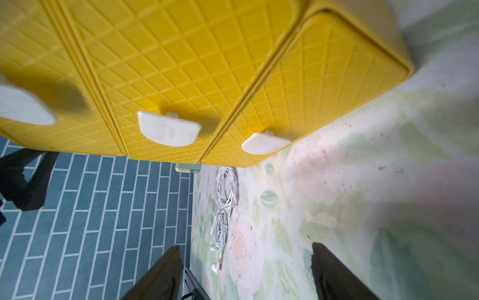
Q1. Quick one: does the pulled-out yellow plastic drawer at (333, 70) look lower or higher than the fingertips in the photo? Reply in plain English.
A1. In the photo, the pulled-out yellow plastic drawer at (333, 70) appears higher than the fingertips.

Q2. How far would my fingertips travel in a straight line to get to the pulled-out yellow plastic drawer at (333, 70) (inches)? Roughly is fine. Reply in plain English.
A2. The pulled-out yellow plastic drawer at (333, 70) lies roughly 4 inches from the fingertips.

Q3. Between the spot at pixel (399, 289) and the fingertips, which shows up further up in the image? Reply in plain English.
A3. In the image, the fingertips appear further up.

